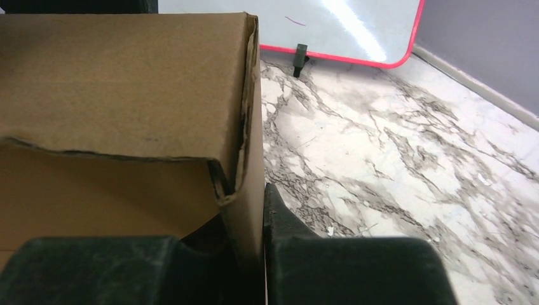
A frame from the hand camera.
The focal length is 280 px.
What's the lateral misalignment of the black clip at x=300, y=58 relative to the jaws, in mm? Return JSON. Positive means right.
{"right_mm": 44}
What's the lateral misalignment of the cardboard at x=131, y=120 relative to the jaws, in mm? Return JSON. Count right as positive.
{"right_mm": -22}
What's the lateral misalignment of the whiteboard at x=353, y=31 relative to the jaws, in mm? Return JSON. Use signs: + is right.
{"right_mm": 112}
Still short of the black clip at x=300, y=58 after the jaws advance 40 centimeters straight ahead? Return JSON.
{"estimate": false}
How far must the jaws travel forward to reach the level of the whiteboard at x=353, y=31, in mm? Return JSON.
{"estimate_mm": 269}
